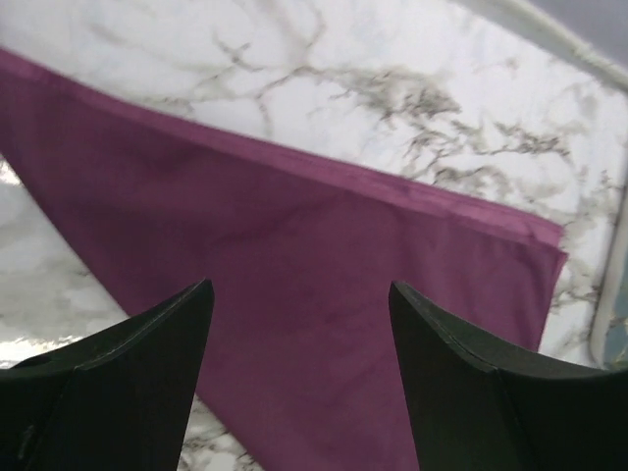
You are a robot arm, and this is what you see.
Tell me the distance between the camera and pixel (46, 52). Answer in a sentence. I'd say 7.2 inches.
How far away does pixel (514, 283) sit from the point where this was shot? Tell me briefly. About 13.8 inches from the camera.
quick check: pixel (536, 300) or pixel (173, 302) closer to cam? Answer in a sentence. It's pixel (173, 302).
Please report the distance between the lens and pixel (252, 283). Answer in a sentence. That's 9.6 inches.
